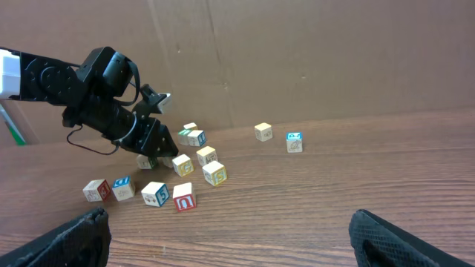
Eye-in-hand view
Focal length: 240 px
Cropping steadily from the right border, which object starts losing pixels first: the blue-faced cube @ (294, 136) or the cream cube @ (213, 169)?
=> The blue-faced cube.
Measuring each object's horizontal distance from the right edge of the image, which is closer, the blue-faced cube @ (294, 136) or the cream cube @ (213, 169)?
=> The blue-faced cube.
